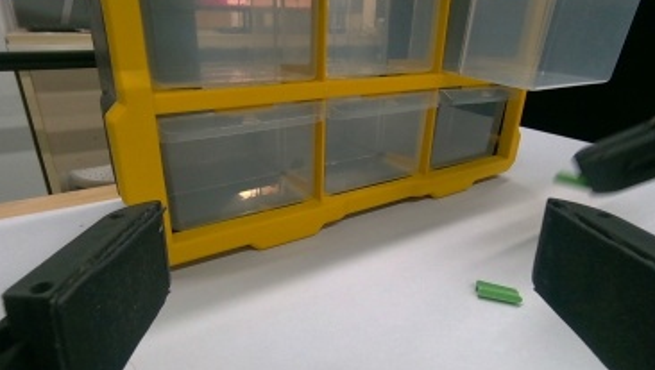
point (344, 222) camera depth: 33.8 centimeters
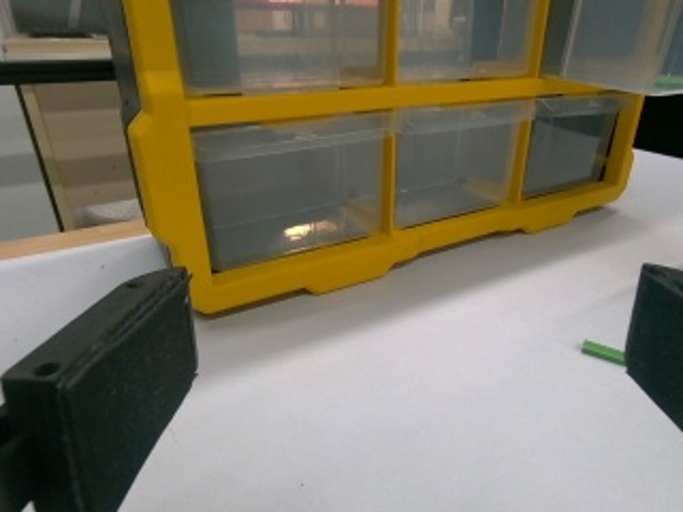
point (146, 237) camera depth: 36.1 centimeters
